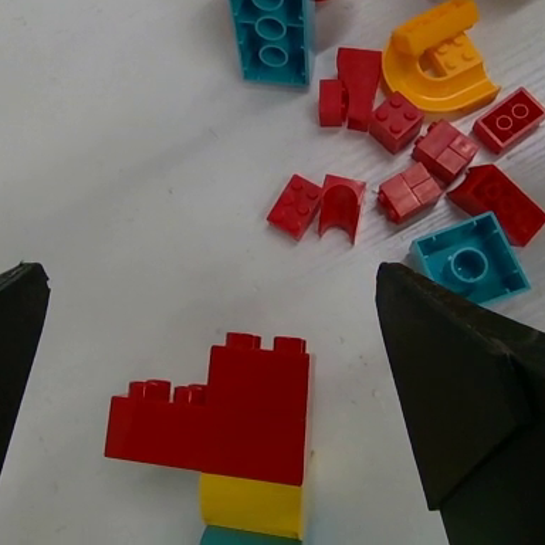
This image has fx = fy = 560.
If only the right half of the picture were kept, would the red stepped brick at <412, 192> be cropped out? Return JSON.
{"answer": "no"}
For the longest reach from an image edge to the red stepped brick at <412, 192>, should the arm enter from the left or right edge? Return JSON.
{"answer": "left"}
